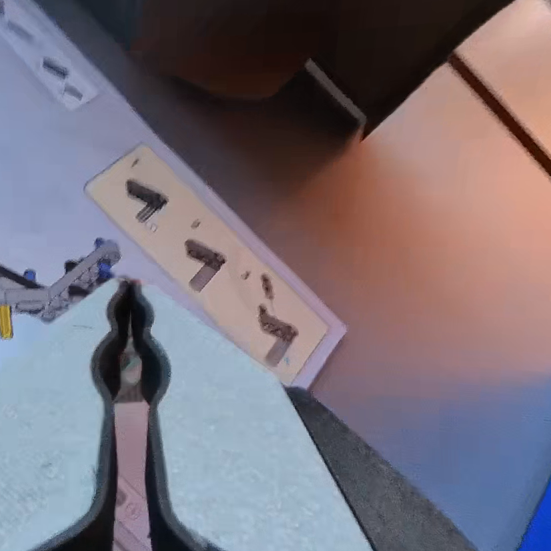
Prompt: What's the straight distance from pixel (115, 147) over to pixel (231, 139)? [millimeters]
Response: 57 mm

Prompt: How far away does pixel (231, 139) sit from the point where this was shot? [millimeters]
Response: 239 mm

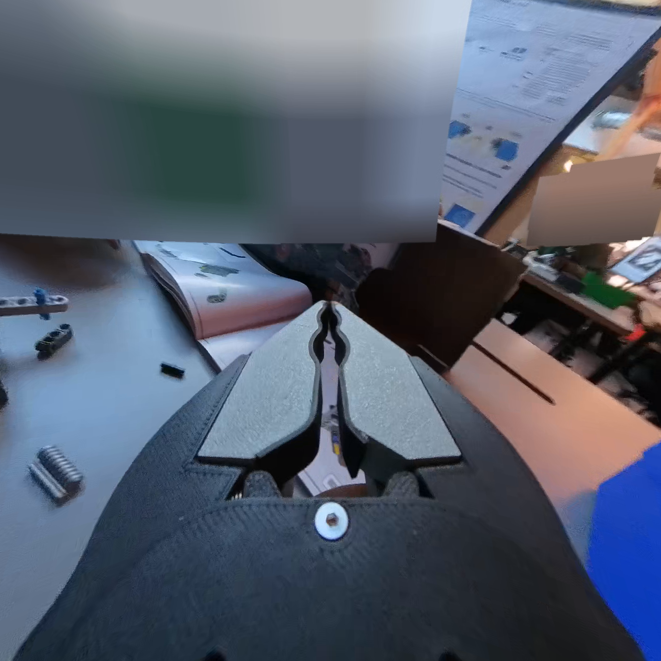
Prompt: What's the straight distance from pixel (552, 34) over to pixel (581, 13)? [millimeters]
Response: 50 mm

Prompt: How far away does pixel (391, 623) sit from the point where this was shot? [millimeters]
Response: 39 mm

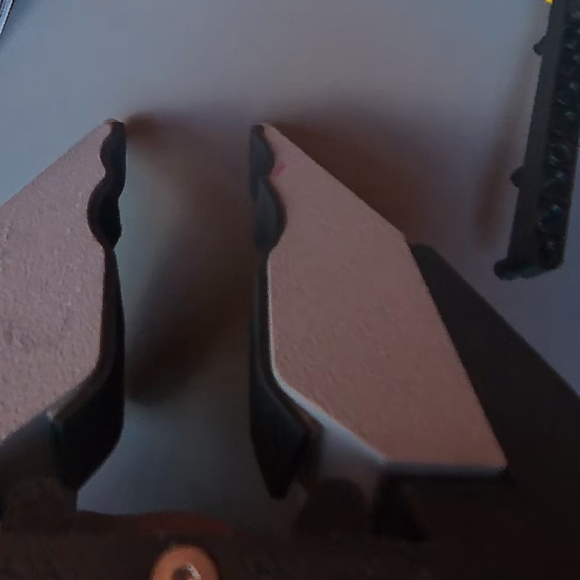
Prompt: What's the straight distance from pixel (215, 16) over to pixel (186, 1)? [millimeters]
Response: 10 mm

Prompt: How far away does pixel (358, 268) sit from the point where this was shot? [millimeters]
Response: 93 mm

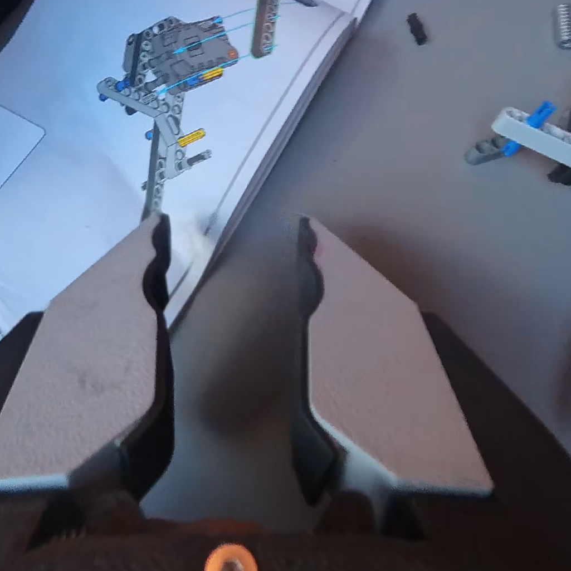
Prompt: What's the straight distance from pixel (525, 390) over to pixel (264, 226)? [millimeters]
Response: 112 mm

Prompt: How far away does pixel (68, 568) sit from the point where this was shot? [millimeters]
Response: 50 mm

